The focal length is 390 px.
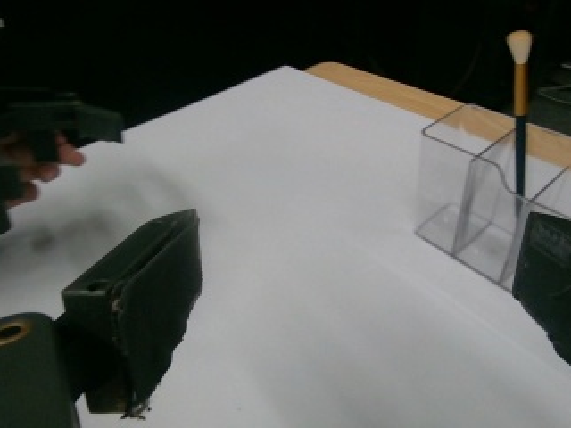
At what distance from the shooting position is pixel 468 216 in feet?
0.89

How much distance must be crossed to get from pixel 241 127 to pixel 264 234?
8.44 inches

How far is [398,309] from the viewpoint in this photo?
0.28m

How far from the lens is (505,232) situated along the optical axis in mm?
250

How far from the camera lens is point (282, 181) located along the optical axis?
1.380 feet

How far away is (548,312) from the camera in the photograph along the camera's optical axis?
7.8 cm

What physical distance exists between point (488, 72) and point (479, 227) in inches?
56.41

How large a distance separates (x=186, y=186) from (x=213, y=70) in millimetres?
930

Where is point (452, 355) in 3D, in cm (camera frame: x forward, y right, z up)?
(24.7, 11.0, -9.4)

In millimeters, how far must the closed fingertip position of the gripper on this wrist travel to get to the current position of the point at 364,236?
236

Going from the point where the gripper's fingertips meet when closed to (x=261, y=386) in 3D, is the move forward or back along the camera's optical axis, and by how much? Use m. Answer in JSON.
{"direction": "forward", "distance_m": 0.144}

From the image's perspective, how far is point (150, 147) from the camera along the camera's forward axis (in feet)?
1.70

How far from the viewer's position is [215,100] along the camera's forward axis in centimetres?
60.1

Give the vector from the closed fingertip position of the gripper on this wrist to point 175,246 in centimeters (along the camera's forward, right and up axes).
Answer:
(-3.1, -4.0, 0.0)

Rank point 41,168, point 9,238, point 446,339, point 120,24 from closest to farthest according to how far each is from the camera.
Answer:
1. point 446,339
2. point 41,168
3. point 9,238
4. point 120,24

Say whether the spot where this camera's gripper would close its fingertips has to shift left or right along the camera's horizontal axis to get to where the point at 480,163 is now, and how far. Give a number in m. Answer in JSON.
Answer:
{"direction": "right", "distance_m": 0.107}

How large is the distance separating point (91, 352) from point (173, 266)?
0.02 m

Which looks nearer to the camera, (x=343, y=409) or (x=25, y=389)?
(x=25, y=389)

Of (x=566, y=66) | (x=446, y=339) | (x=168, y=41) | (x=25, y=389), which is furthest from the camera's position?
(x=566, y=66)

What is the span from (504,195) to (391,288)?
0.353ft

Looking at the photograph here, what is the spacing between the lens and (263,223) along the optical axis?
1.227 ft

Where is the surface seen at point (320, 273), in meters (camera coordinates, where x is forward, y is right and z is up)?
(0.317, 0.029, -0.049)

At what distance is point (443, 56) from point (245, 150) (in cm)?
131.6

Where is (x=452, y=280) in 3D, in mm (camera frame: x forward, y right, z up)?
(291, 129, -52)

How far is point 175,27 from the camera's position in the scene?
1121 mm

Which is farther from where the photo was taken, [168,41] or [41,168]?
[168,41]

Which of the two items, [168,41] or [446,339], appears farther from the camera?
[168,41]
